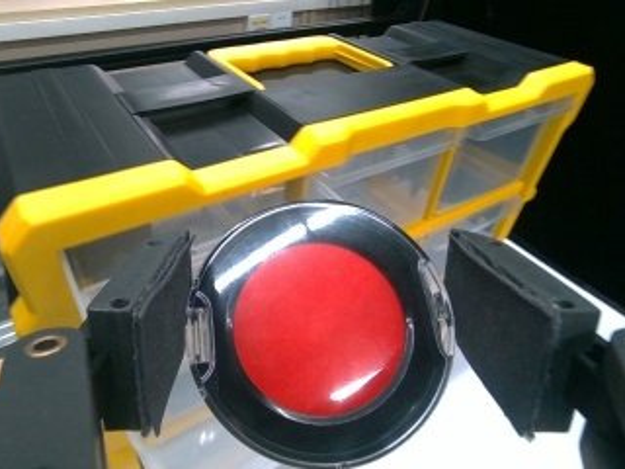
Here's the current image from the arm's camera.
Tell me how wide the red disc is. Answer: 33 mm
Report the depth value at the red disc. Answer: 80 mm
